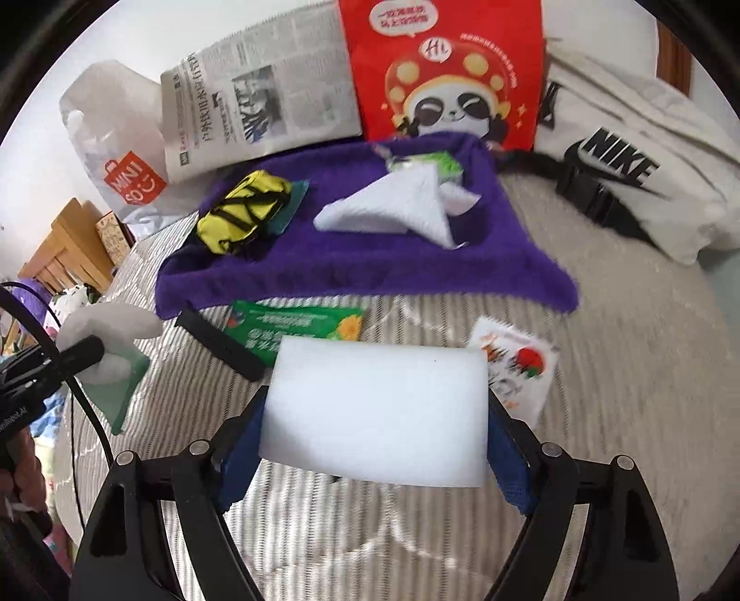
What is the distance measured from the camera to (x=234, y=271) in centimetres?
21.5

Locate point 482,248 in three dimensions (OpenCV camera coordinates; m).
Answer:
(0.074, -0.046, 0.186)

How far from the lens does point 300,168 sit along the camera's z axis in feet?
1.072

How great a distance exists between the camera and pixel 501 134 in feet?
0.927

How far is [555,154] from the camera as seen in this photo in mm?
261

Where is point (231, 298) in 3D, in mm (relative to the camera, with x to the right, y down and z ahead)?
(-131, -15, 234)

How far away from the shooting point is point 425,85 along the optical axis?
24.7 centimetres

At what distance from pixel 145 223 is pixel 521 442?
1.807 feet

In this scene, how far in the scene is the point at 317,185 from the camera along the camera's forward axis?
0.317 m

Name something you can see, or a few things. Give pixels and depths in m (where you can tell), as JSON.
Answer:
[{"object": "striped bed", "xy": [624, 370]}, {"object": "purple towel", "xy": [370, 264], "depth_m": 0.200}, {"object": "grey-and-mint cloth", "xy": [113, 365]}, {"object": "white cloth", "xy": [397, 204], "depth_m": 0.183}, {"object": "white foam block", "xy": [376, 412], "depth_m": 0.094}, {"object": "yellow pouch", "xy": [240, 211], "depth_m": 0.250}]

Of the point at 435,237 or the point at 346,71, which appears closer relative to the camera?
the point at 435,237

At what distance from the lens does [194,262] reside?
0.840 ft

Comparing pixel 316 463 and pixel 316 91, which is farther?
pixel 316 91

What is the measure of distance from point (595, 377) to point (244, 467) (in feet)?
0.702

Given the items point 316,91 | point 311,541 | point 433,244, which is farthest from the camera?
point 316,91

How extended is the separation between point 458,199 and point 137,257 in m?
0.482

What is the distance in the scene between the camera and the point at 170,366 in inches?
8.46

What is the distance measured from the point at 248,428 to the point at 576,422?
0.187 meters
